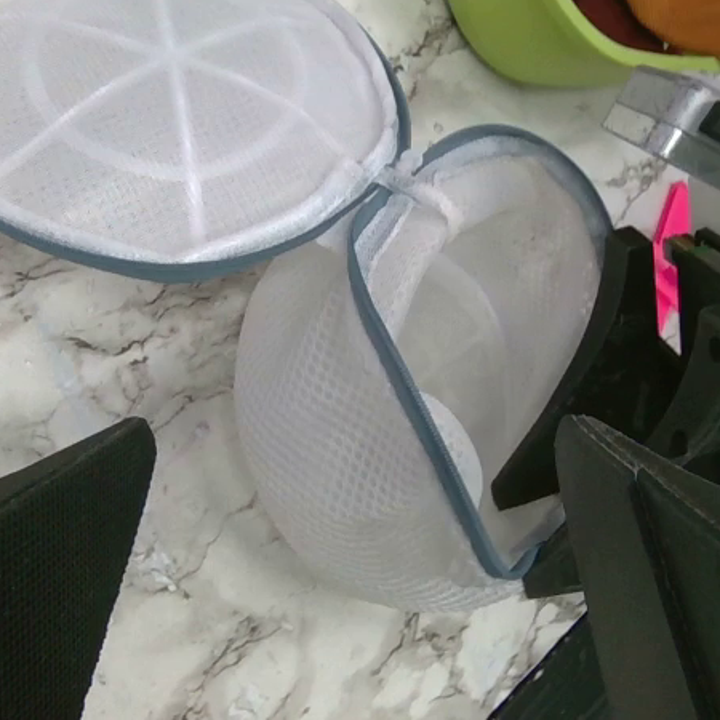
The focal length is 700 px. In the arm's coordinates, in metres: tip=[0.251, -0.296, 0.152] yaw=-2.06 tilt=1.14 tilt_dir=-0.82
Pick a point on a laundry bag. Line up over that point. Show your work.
Laundry bag: pixel (341, 431)
Going straight down, the gripper lands at: (152, 441)
Offset right in the image ≈ 0.032 m
Offset up in the image ≈ 0.002 m
Image right, in the arm's axes = (cos(yaw), sin(yaw)) = (cos(-2.06), sin(-2.06)) = (-0.470, -0.883)
Image up, in the arm's axes = (-sin(yaw), cos(yaw)) = (0.883, -0.470)
Move = offset right × image right + offset up × image up = 0.032 × (-0.470, -0.883) + 0.002 × (0.883, -0.470) = (-0.013, -0.029) m
New position = tip + move = (0.251, -0.296) + (-0.013, -0.029) = (0.238, -0.325) m
Distance to move = √((-0.013)² + (-0.029)²) = 0.032 m
Lined up before the move (within 0.02 m)? 0.032 ≥ 0.02, so no
